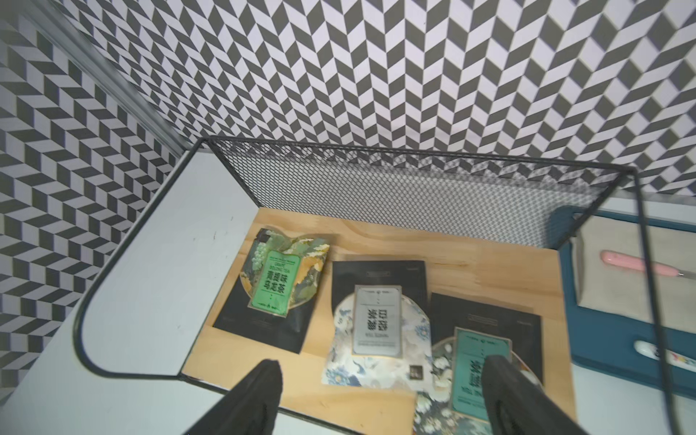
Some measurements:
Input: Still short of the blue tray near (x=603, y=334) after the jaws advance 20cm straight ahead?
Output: no
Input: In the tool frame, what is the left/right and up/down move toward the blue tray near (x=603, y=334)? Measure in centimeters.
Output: Go 32.2cm right and 18.1cm down.
